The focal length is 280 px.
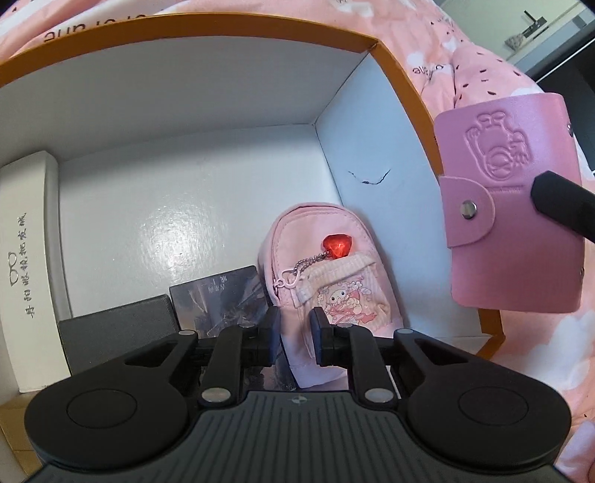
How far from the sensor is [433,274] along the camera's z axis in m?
0.185

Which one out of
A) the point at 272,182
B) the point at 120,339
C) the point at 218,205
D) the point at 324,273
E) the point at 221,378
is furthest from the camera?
the point at 272,182

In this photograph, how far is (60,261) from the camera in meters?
0.136

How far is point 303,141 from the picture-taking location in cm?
23.8

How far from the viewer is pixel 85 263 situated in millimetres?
146

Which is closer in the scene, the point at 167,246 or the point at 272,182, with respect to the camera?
the point at 167,246

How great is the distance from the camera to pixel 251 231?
200 millimetres

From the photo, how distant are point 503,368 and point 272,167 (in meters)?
0.207

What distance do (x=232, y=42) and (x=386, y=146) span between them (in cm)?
13.5

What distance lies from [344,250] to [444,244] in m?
0.071

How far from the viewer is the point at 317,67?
17.7 cm

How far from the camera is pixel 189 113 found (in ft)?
0.595

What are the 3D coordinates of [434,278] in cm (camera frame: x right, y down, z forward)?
(9.9, 2.3, 18.5)

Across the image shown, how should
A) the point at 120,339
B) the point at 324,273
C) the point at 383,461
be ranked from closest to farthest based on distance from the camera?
the point at 383,461 < the point at 120,339 < the point at 324,273

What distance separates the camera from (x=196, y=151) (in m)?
0.199

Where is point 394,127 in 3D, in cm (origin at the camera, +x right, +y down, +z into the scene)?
(7.1, -9.0, 18.6)

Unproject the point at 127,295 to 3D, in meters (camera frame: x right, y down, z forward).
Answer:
(-0.111, 0.031, 0.153)

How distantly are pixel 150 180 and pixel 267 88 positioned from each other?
0.368ft

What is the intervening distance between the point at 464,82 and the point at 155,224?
19.38 inches

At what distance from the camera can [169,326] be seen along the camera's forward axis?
13.6 cm

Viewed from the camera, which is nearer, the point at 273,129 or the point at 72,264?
the point at 72,264

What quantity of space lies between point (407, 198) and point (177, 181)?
0.562 ft
